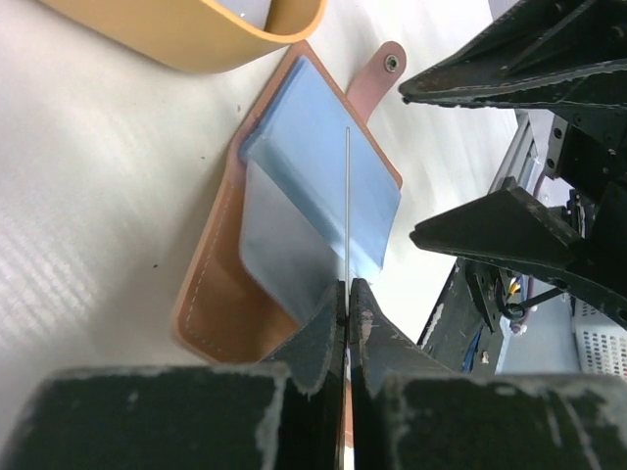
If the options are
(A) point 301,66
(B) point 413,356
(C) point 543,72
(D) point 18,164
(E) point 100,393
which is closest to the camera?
(E) point 100,393

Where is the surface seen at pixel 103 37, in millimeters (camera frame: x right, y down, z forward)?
(-63, -60, 134)

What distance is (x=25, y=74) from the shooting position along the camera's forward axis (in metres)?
0.117

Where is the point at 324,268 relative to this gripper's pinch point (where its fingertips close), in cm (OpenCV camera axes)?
(-0.8, -0.5, 2.7)

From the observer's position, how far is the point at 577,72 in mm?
134

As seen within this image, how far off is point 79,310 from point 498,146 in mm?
456

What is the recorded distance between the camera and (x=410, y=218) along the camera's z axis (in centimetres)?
27.9

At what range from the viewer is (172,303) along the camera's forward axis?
141 millimetres

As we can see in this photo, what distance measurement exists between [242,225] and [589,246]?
17.4 cm

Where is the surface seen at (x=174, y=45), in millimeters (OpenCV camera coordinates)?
(-40, -56, 129)

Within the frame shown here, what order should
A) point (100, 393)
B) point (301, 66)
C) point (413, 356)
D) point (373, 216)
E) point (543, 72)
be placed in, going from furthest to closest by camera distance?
point (373, 216), point (301, 66), point (543, 72), point (413, 356), point (100, 393)

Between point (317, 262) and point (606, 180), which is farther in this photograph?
point (606, 180)

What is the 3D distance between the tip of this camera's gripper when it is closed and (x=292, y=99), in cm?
8.6

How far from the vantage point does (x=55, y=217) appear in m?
0.119

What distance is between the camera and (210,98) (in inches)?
6.37

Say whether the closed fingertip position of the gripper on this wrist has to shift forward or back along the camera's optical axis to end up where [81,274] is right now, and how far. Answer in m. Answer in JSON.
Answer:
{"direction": "back", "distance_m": 0.027}

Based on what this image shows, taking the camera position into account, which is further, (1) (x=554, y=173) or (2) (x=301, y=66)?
(1) (x=554, y=173)

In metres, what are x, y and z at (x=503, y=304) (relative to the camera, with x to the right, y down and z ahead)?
(0.179, 0.065, 0.382)

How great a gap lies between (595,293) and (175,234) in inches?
7.54

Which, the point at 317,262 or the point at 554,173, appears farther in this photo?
the point at 554,173

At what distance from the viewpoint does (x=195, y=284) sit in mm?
143

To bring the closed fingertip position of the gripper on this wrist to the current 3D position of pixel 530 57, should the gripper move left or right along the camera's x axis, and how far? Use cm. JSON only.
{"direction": "right", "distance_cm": 7.0}

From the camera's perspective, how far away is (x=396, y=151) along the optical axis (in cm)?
27.1

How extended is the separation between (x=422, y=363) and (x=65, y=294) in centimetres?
9.6

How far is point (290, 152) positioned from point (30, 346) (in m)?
0.107

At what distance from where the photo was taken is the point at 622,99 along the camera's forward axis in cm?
13.2
